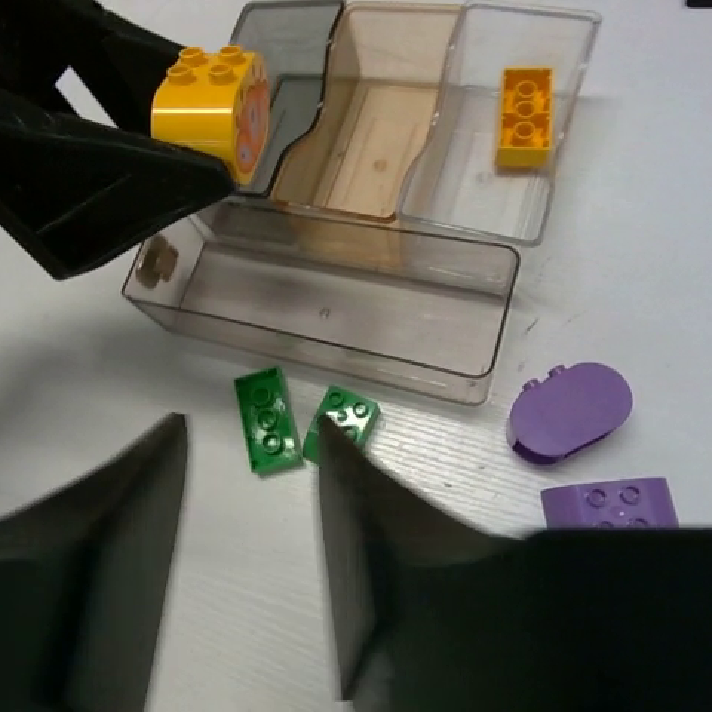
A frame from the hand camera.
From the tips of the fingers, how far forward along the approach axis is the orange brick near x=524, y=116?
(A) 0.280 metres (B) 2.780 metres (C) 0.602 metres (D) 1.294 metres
A
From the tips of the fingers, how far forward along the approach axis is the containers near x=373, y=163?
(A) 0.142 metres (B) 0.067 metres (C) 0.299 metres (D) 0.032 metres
C
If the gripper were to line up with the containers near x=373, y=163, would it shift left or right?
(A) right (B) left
A
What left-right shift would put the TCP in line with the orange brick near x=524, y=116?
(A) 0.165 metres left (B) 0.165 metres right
B
